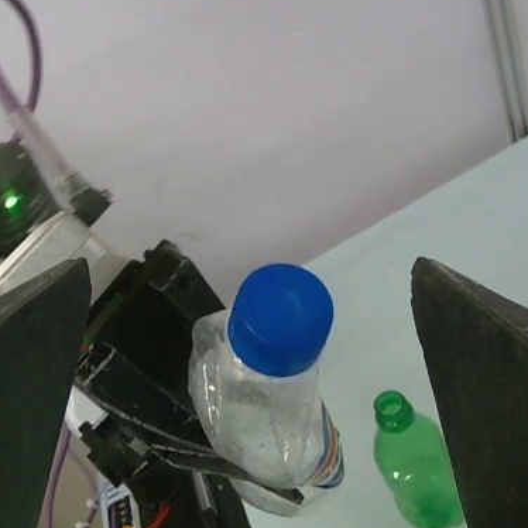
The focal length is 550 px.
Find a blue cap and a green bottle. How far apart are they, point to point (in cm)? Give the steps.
Blue cap: at (283, 311), depth ~ 15.6 cm
Green bottle: at (408, 451), depth ~ 43.8 cm
Gap across the image ~ 20.1 cm
Depth gap = 43.8 - 15.6 = 28.2 cm
Total distance = sqrt(gap across the image**2 + depth gap**2) = sqrt(20.1**2 + 28.2**2) = 34.6 cm
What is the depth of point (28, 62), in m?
0.725
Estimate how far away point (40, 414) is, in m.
0.116
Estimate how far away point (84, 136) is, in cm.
78.3
